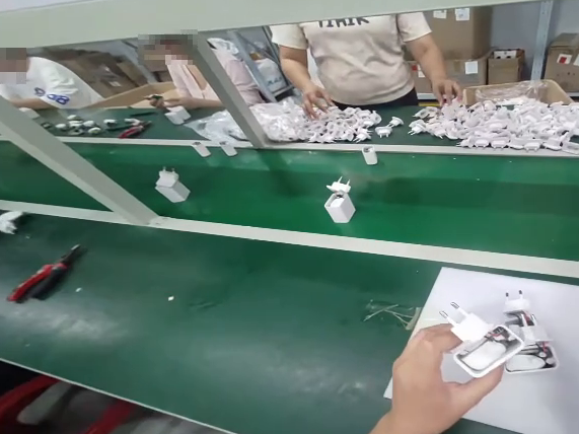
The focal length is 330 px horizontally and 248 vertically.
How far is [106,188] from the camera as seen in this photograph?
0.83 meters

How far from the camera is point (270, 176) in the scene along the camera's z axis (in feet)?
3.75

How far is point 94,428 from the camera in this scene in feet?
4.43

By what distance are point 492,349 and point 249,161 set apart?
1064 mm

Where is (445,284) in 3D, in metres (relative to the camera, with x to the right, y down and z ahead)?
(0.211, 0.126, 0.424)

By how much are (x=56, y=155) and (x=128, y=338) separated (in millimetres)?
422

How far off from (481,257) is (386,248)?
176mm

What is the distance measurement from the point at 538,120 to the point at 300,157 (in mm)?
682

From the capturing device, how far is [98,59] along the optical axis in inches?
196.27

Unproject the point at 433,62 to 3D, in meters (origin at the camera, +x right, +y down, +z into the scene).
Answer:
(0.413, -0.612, 0.975)

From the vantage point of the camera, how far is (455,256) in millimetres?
471

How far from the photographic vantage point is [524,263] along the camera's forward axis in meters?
0.38

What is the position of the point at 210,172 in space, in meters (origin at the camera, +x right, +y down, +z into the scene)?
(-0.206, -0.168, 1.190)

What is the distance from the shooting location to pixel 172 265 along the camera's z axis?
74.3 cm

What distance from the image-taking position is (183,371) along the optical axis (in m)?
0.51

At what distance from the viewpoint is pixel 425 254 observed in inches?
20.05
